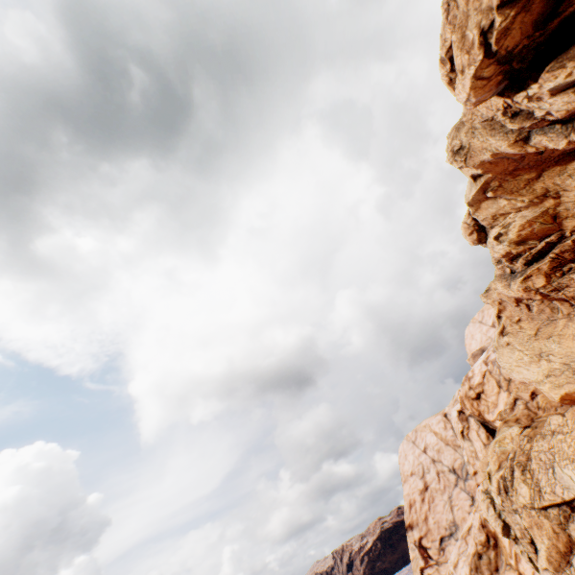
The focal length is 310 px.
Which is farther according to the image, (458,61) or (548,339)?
(548,339)

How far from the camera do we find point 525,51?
12008 millimetres

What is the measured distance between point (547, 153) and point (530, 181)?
3.31 m

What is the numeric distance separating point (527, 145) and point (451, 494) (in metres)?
83.3

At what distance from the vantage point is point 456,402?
7507 cm

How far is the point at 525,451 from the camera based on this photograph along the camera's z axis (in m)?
37.0

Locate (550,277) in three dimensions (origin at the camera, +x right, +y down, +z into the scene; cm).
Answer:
(2414, -91, 2729)

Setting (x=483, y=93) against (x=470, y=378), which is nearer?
(x=483, y=93)

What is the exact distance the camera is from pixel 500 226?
90.8ft

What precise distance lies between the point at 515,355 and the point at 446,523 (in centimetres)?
5712

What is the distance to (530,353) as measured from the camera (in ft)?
118

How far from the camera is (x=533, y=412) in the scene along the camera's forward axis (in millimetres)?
42114

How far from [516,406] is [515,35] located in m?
50.1

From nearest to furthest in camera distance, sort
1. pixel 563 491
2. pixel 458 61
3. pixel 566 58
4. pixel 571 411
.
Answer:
pixel 566 58
pixel 458 61
pixel 563 491
pixel 571 411

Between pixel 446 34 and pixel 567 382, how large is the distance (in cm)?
3622

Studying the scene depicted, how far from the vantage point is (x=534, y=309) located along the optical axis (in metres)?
33.4

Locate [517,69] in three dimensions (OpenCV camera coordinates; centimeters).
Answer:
(1008, -950, 1288)

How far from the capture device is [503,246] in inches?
1120

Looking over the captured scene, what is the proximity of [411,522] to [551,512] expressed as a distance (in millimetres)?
58041

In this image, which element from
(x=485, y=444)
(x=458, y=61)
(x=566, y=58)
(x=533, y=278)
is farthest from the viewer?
(x=485, y=444)

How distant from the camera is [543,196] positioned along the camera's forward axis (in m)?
23.2

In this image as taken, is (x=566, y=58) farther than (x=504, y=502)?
No

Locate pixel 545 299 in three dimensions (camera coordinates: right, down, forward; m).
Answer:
(25.92, 1.11, 29.90)
